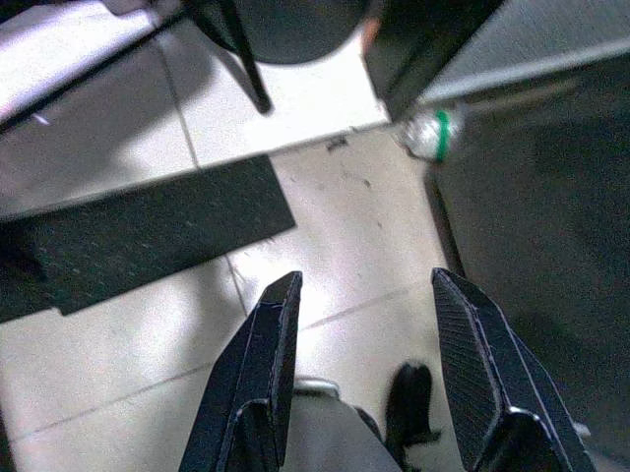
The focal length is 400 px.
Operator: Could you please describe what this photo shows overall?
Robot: The photo looks down between two dark gripper fingers at a pale tiled floor. A long, flat dark strip lies on the left, and a clear plastic bottle with a green band sits near a dark surface on the right. A dark shoe is visible near the bottom, and dark furniture or equipment stands along the top.
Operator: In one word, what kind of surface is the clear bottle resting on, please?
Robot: Floor
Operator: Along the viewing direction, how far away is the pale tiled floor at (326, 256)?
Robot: Approximately 68.7 centimetres.
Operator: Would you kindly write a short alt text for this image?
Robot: A gripper's view of a tiled floor with a dark strip, a plastic bottle and a dark shoe.
